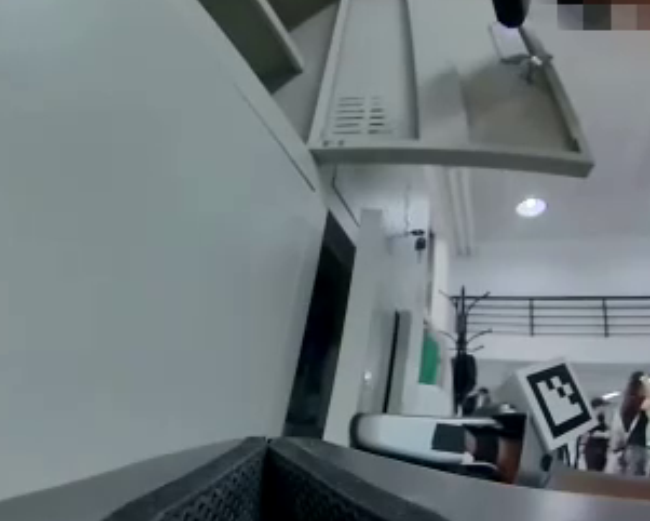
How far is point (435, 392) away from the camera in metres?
0.75

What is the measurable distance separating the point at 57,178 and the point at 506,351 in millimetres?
6566

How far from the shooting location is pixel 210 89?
0.18 metres

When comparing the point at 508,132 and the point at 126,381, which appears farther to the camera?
the point at 508,132

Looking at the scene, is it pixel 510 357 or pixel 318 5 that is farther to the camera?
pixel 510 357

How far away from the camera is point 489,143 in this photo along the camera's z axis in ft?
0.88

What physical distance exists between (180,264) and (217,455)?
9.8 centimetres

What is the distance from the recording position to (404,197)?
65.5cm

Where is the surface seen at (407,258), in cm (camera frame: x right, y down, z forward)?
(15.7, -0.5, 63.2)

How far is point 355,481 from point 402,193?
1.992 ft

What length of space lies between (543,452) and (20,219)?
31.6 centimetres

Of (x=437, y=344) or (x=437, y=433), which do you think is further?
(x=437, y=344)

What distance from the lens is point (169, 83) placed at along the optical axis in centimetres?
15.0

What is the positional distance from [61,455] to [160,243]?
4.07 inches

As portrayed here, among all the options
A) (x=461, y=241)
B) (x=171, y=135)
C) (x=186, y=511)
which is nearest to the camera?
(x=186, y=511)

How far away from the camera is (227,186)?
0.623ft

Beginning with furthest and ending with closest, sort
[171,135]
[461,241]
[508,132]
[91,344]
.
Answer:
[461,241] → [508,132] → [171,135] → [91,344]

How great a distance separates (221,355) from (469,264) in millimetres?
6667

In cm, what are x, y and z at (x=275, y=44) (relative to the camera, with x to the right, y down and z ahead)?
(-5.5, -28.2, 38.3)

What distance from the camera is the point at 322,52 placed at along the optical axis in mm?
417

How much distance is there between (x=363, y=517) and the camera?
62mm

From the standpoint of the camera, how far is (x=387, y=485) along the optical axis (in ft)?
0.24

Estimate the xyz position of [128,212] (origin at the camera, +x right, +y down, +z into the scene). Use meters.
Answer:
(-0.085, -0.022, 0.127)
